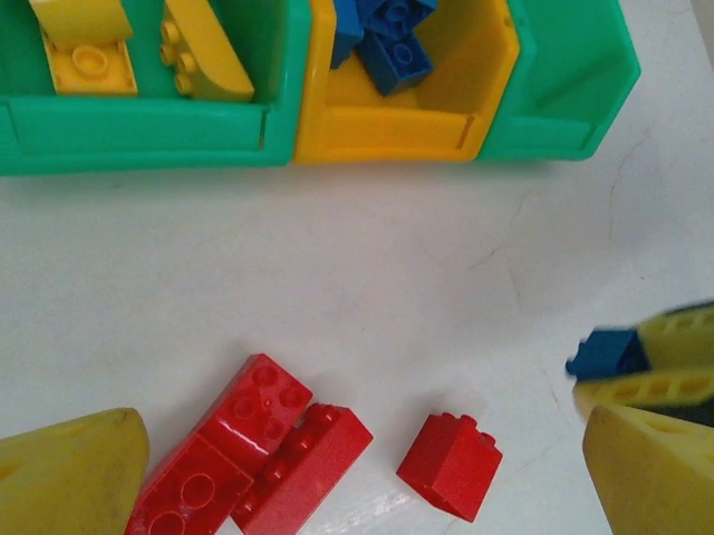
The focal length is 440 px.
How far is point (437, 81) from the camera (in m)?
0.274
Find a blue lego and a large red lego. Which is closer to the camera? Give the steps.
Blue lego: at (614, 353), depth ≈ 18.9 cm
Large red lego: at (450, 465), depth ≈ 21.5 cm
Depths: 18.9 < 21.5
Closer: blue lego
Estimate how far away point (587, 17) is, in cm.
30.7
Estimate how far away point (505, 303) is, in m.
0.298
